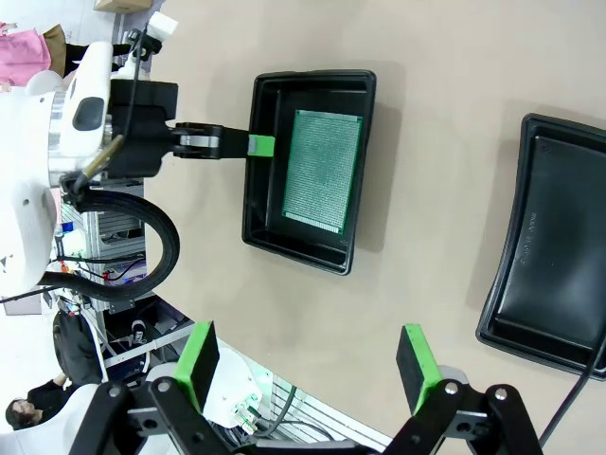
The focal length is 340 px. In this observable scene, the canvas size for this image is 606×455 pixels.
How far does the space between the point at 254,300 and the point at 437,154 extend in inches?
12.24

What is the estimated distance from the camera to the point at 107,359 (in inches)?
63.19

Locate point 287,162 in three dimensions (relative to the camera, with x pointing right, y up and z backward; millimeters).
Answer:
(-17, 82, -367)

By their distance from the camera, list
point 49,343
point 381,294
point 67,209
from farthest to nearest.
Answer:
point 49,343
point 67,209
point 381,294

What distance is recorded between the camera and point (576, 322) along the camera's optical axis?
0.725ft

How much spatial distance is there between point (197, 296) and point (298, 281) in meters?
0.233

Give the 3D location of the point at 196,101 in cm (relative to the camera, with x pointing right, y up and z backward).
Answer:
(-16.3, 20.7, -47.6)

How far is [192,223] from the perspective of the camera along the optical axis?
52.7cm

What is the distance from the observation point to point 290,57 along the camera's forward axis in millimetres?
360

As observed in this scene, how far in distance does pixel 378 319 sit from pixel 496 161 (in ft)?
0.657

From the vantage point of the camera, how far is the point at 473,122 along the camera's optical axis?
0.841 ft

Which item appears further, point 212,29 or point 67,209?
point 67,209

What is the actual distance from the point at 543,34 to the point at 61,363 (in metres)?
2.140

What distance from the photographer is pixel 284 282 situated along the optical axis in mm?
423

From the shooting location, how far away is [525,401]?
10.05 inches

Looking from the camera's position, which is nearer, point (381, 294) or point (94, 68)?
point (94, 68)

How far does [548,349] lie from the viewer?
8.81 inches

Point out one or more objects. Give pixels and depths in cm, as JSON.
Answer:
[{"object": "BCB", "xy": [324, 171], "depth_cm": 34.0}, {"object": "empty tray", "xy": [559, 246], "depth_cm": 22.6}]
